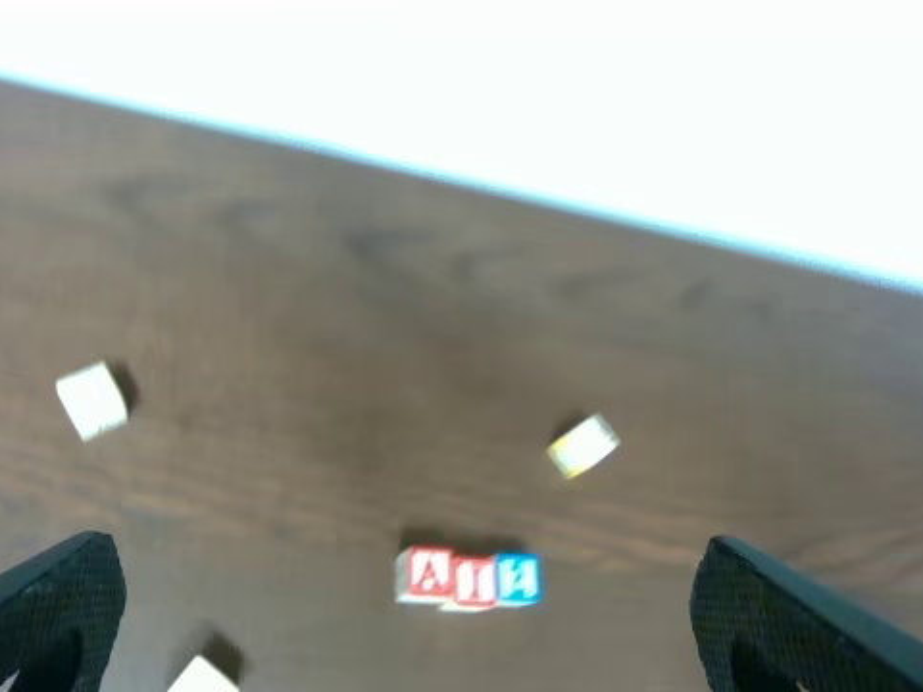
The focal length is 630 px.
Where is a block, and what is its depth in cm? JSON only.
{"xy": [425, 564], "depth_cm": 38.8}
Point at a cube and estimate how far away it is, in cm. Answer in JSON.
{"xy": [520, 573], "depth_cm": 40.1}
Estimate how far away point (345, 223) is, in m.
0.513
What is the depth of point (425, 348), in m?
0.484
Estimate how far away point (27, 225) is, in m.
0.442
